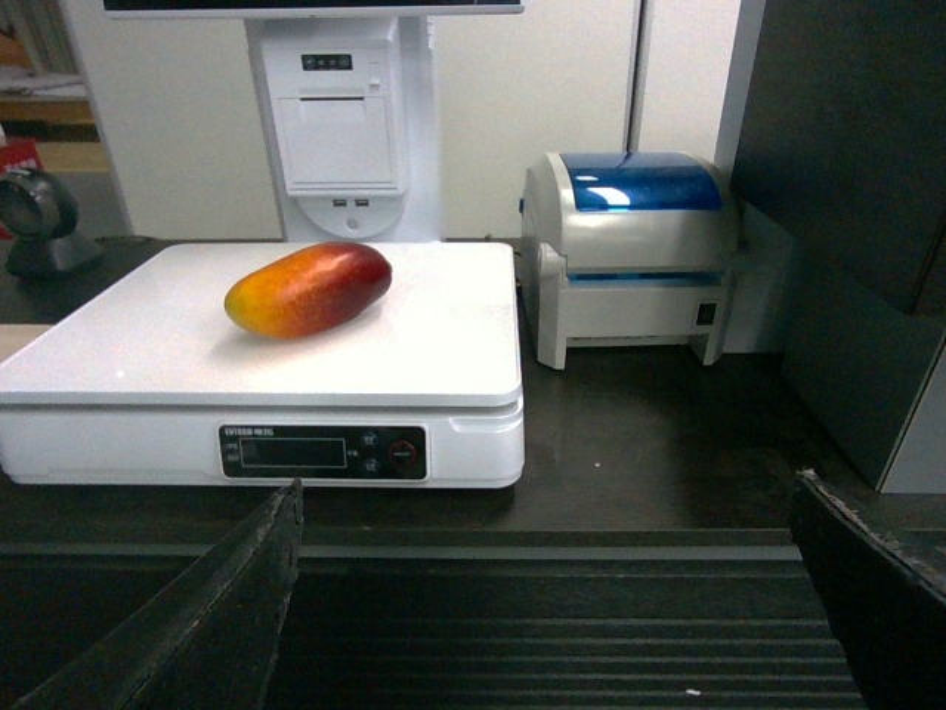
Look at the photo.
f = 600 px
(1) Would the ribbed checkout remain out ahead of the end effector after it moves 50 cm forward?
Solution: No.
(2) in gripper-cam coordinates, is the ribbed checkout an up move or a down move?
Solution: Down.
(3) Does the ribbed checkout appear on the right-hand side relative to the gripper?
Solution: Yes.
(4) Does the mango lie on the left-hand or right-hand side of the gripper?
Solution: Left.
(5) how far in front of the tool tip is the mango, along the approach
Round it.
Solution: Approx. 30 cm.
